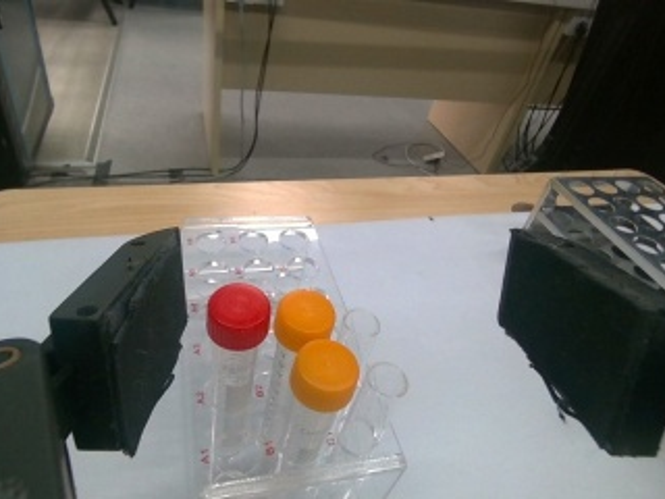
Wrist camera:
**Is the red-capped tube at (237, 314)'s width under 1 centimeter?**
no

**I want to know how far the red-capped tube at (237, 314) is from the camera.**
0.146 meters

